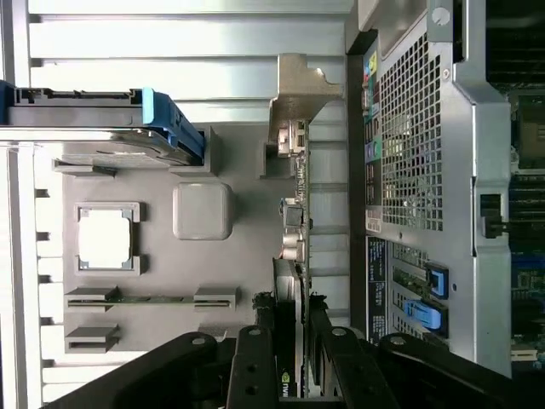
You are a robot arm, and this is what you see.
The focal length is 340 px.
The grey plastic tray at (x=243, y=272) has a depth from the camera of 309 mm.
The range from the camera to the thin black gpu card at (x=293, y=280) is 143 mm.
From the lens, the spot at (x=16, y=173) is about 306 mm away.
